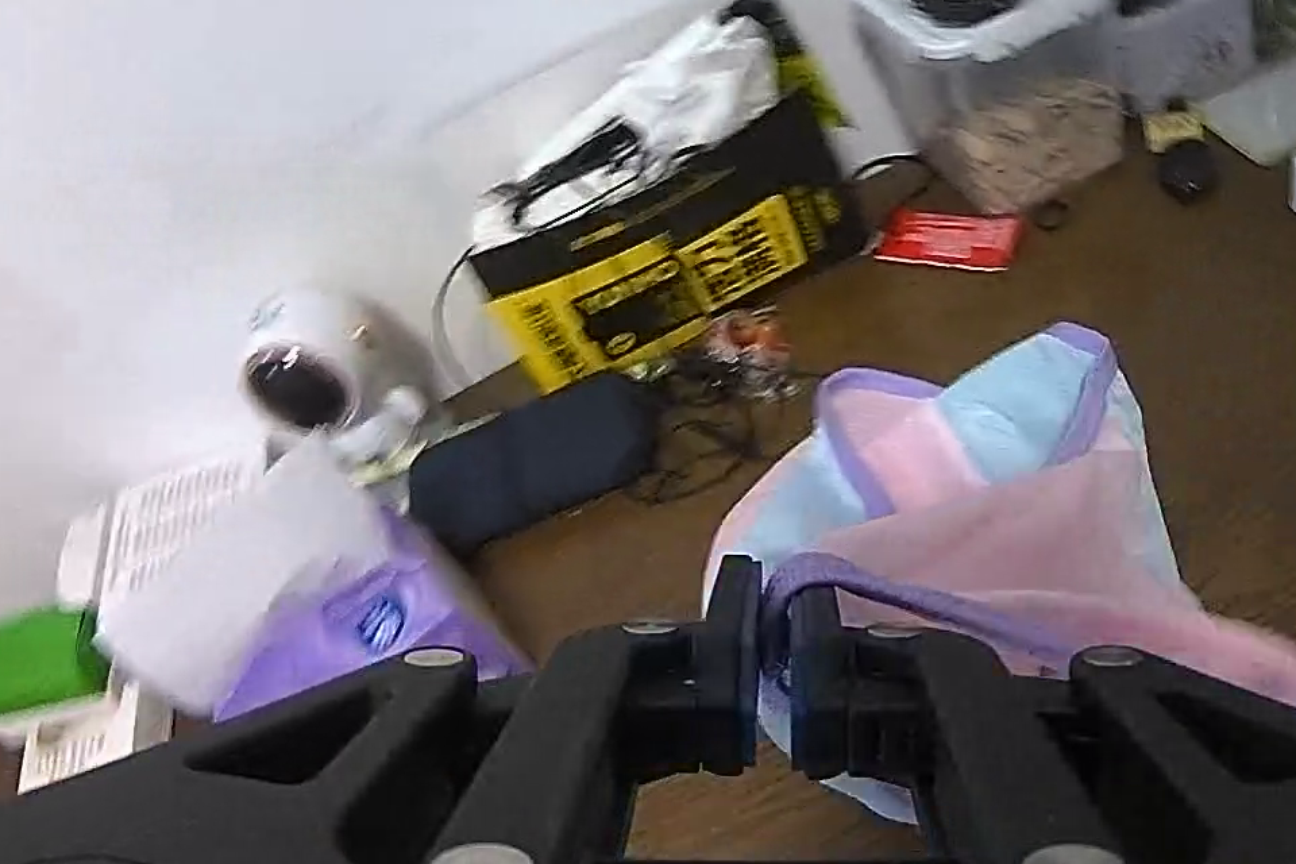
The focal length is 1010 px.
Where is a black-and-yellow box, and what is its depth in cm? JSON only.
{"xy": [623, 282], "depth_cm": 49.5}
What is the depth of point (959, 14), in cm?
45.4
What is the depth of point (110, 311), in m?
0.487
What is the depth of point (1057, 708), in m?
0.090
